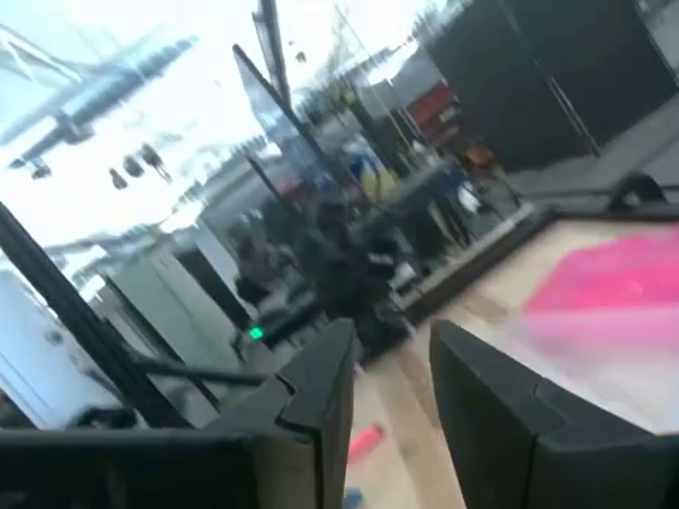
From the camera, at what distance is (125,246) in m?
4.535

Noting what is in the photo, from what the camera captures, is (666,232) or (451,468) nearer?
(451,468)

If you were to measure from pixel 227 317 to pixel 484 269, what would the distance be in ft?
16.225

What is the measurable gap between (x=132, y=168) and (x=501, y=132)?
3.558 metres

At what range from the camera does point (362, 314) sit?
776 millimetres

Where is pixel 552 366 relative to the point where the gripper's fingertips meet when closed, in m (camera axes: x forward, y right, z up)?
(0.323, 0.191, -0.088)

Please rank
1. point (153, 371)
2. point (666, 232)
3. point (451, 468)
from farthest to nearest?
point (153, 371), point (666, 232), point (451, 468)

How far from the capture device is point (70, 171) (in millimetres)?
4164

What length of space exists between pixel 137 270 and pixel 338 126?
12.050 feet

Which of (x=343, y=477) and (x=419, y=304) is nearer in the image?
(x=343, y=477)

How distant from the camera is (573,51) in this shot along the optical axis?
3.699 meters

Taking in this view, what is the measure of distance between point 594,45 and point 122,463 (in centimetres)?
454.0

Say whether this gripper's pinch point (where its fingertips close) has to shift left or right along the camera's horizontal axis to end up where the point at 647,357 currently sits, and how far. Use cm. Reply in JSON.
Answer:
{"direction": "right", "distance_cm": 23.7}

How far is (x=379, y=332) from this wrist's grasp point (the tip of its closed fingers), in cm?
67.0

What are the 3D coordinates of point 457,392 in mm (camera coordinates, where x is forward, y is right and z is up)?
(85, 22, -26)

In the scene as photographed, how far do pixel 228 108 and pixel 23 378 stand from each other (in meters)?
3.058

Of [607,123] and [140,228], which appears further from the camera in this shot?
[140,228]

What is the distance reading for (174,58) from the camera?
3841 mm

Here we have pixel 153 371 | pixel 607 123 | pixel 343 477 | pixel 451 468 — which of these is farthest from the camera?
pixel 607 123

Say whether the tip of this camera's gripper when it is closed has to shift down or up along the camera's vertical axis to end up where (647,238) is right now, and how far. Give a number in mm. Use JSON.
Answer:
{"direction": "up", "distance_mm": 36}

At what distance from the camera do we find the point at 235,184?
175.93 inches

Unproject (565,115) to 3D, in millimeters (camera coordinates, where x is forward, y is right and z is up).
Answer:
(3849, 1916, 1182)

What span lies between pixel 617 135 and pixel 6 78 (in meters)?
4.718

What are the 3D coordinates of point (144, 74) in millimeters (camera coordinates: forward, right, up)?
(3764, -1583, 1469)

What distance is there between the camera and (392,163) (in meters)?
1.678

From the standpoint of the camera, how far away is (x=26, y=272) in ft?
2.310

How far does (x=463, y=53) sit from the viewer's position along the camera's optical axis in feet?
14.141
